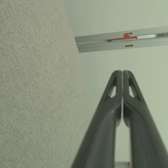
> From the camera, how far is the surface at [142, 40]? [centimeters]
Somewhere near 69.9 centimeters.
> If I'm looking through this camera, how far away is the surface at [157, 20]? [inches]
Around 25.0 inches.
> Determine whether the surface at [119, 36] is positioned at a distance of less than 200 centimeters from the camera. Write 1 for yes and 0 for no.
1
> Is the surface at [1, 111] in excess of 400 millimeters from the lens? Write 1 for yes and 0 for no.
0
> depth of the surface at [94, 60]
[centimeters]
Roughly 80.8 centimeters from the viewpoint.
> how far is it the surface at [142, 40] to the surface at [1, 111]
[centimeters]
About 64.0 centimeters apart.
